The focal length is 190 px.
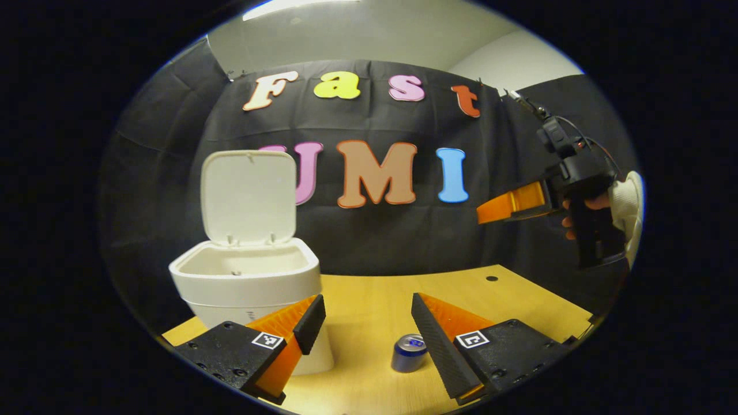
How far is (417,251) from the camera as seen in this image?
75.9cm

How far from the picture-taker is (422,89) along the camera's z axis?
2.319 feet

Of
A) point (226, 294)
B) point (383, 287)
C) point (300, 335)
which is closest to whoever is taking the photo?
point (300, 335)

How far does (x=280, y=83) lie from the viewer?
0.650 m

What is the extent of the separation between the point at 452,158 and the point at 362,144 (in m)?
0.397

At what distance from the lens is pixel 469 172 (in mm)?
738

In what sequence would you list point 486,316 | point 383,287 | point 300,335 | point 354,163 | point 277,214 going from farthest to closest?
point 354,163 > point 383,287 > point 486,316 > point 277,214 > point 300,335

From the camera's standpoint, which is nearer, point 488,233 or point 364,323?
point 364,323

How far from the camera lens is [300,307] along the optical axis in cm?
11.2

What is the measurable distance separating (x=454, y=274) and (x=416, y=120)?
78.2cm

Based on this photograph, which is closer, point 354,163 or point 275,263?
point 275,263

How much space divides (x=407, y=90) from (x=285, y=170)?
78.3 centimetres

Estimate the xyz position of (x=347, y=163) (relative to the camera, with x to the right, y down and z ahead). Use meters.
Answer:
(-0.085, -0.200, 0.683)

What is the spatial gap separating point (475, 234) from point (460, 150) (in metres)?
0.449

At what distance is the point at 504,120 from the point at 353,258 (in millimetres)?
1186

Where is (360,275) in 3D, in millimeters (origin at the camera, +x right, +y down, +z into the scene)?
(-41, 335, 762)

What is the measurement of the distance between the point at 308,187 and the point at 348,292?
1.534ft

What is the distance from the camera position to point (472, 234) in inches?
29.73

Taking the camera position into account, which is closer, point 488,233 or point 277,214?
point 277,214

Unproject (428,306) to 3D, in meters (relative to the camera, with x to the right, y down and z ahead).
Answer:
(0.043, 0.080, 0.110)

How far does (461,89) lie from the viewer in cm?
71.1

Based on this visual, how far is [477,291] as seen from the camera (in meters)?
0.509

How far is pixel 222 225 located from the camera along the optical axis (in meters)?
0.260
